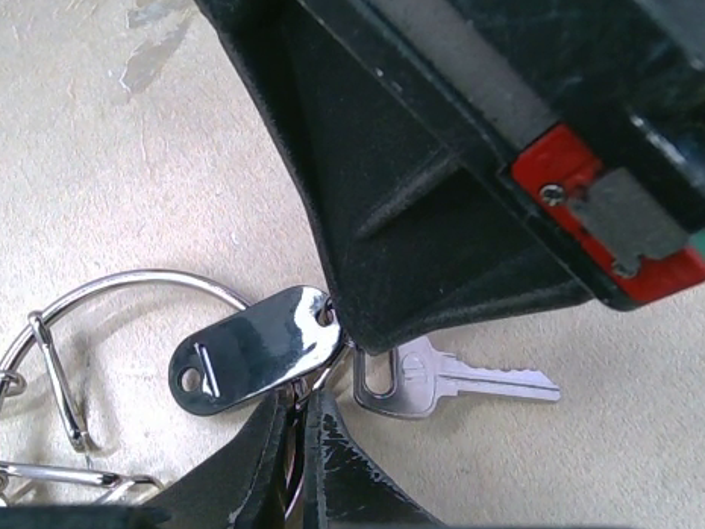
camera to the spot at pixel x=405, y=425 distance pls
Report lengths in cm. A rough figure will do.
15 cm.
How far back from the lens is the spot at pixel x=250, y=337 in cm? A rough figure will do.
15 cm.
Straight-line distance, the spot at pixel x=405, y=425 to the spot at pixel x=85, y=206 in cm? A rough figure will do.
12 cm.
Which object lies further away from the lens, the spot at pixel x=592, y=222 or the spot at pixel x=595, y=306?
The spot at pixel x=595, y=306.
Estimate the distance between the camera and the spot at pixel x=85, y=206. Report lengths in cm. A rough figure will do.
18 cm.
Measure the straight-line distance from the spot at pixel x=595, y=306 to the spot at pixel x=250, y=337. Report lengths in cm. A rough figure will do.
9 cm.
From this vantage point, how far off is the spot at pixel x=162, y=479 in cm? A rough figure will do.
15 cm.
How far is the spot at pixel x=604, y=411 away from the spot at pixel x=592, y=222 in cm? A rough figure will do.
11 cm.
